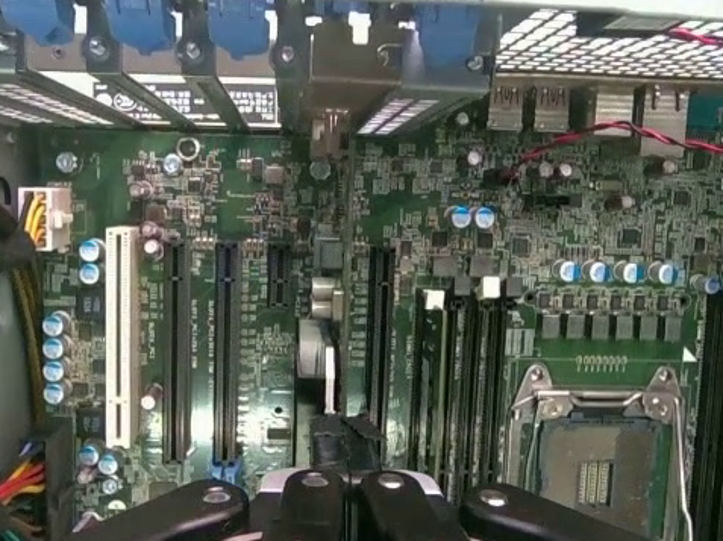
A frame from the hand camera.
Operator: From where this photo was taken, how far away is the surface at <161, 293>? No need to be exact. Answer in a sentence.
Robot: From the lens, the surface at <161, 293> is about 23 centimeters away.
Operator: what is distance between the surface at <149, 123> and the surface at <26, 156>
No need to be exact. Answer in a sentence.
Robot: Measured in 3D, the distance from the surface at <149, 123> to the surface at <26, 156> is 6 centimeters.
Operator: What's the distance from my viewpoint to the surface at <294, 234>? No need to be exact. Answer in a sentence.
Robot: The surface at <294, 234> lies at roughly 24 centimeters from the camera.
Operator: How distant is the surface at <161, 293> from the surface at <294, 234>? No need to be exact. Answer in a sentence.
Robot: The vector from the surface at <294, 234> to the surface at <161, 293> has a length of 6 centimeters.
